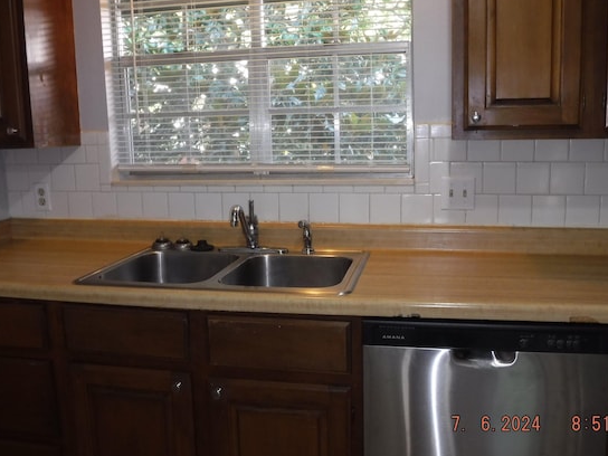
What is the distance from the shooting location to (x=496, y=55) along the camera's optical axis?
1.81 metres

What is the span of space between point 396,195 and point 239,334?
0.86m

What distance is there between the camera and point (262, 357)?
178 cm

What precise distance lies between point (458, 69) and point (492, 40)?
0.12 metres

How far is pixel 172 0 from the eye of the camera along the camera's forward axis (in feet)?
7.97

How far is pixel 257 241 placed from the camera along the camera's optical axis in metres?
2.35

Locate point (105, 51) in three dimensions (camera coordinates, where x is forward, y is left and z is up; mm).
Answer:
(2488, 801, 711)

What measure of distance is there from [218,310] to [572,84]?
3.98ft

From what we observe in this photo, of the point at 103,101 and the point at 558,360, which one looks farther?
the point at 103,101

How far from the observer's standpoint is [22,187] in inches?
104

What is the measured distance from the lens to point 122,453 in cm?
195

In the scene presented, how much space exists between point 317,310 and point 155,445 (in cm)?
69

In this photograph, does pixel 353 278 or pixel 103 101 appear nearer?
pixel 353 278

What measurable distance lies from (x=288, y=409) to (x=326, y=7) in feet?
4.74

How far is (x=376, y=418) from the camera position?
1.73 metres

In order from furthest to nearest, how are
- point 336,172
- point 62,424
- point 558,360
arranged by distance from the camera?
point 336,172 > point 62,424 > point 558,360

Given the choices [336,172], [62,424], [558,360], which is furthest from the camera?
[336,172]

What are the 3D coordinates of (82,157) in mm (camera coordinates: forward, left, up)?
(2571, 925, 296)

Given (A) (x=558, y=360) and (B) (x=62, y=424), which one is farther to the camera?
(B) (x=62, y=424)

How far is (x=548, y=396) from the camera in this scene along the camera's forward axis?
1.64m

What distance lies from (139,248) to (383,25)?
1260 mm

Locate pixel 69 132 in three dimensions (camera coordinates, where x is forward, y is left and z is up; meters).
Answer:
(2.48, 0.94, 0.38)

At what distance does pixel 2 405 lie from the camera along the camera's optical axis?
204cm
